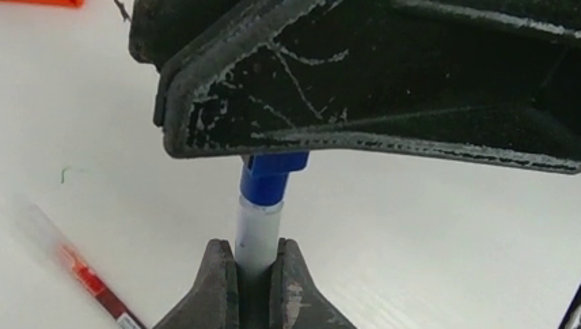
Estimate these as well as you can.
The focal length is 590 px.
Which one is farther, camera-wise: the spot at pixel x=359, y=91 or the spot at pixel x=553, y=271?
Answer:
The spot at pixel x=553, y=271 is farther.
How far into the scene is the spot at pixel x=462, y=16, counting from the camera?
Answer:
3.9 inches or so.
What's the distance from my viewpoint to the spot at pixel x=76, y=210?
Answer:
I'd say 13.6 inches.
